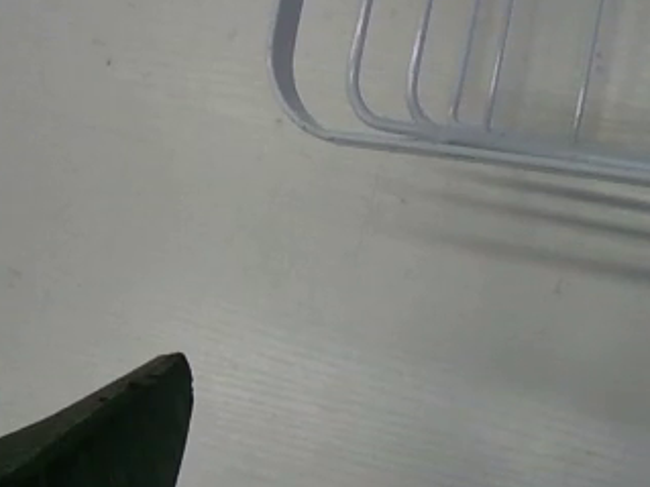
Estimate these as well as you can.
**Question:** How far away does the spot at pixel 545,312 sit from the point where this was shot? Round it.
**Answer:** ~10 in

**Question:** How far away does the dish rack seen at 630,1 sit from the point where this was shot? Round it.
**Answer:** ~10 in

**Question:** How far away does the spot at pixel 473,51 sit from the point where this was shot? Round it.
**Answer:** ~11 in

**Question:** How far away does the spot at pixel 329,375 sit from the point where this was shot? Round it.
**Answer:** ~12 in

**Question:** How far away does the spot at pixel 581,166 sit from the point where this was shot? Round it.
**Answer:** ~10 in

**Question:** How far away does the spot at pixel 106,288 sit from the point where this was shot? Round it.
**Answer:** ~13 in

